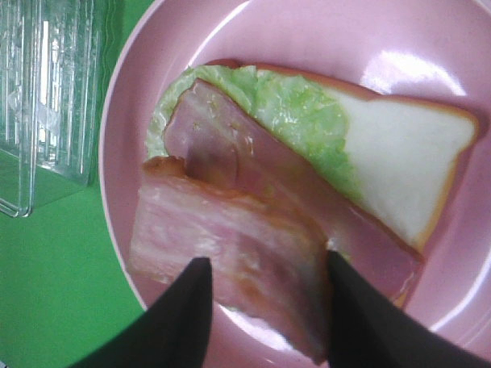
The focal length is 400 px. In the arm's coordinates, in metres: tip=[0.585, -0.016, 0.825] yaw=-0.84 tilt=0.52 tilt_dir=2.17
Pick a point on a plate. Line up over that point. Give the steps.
Plate: at (441, 50)
Where the gripper would land: (258, 284)
Error right in the picture ≈ 0.034 m
Error up in the picture ≈ 0.068 m
Picture right, in the arm's axes = (cos(yaw), sin(yaw)) = (cos(-0.84), sin(-0.84)) = (0.667, -0.745)
Picture up, in the arm's axes = (-sin(yaw), cos(yaw)) = (0.745, 0.667)
Move = error right × picture right + error up × picture up = 0.034 × (0.667, -0.745) + 0.068 × (0.745, 0.667) = (0.073, 0.020) m
Target = tip + move = (0.585, -0.016) + (0.073, 0.020) = (0.658, 0.004) m
Distance to move = √(0.073² + 0.020²) = 0.076 m
Lined up to begin with (within 0.02 m)? 0.076 ≥ 0.02, so no
